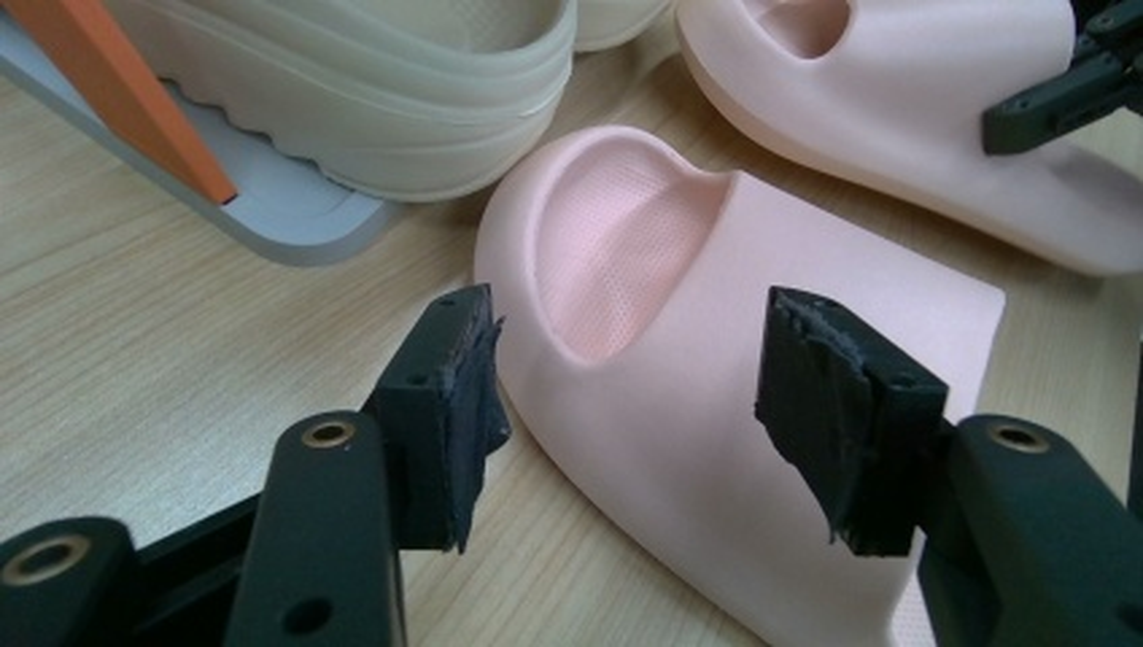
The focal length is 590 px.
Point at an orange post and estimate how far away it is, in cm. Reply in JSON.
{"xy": [74, 31], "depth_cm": 13.2}
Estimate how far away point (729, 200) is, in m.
0.165
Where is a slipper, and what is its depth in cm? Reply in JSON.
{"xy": [637, 249], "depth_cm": 19.1}
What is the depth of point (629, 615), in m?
0.162
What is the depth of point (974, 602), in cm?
6.5
